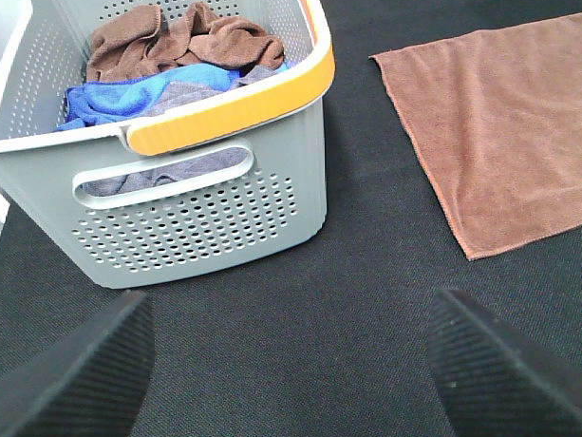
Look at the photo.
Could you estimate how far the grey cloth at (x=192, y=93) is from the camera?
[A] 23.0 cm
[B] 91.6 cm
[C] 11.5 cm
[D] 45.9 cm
D

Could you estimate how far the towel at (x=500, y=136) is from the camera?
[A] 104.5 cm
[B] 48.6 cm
B

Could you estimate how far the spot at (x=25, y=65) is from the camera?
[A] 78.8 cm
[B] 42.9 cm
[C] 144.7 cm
B

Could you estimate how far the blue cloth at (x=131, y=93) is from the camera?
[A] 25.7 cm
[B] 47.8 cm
B

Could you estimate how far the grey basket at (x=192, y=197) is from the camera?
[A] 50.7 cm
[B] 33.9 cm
B

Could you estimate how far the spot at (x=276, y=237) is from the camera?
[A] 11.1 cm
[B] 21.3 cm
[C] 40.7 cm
C

